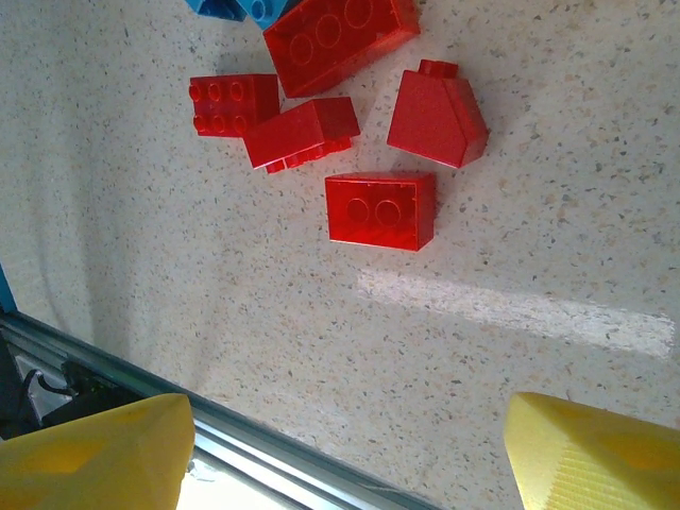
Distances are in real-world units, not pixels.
From point x=236, y=405, how far is point x=329, y=330?

Around 14.4 cm.

From point x=638, y=386, how far is point x=521, y=435?

Around 12.8 cm.

From point x=88, y=72, how far is point x=181, y=65?

Around 10.7 cm.

Which of point x=561, y=65 and point x=329, y=330 is at the greater distance from the camera?

It's point x=329, y=330.

From the camera, how far is point x=638, y=386?

I'd say 17.6 cm.

Where along the depth axis is point x=88, y=72, counting from the camera?

Looks like 31.0 cm.

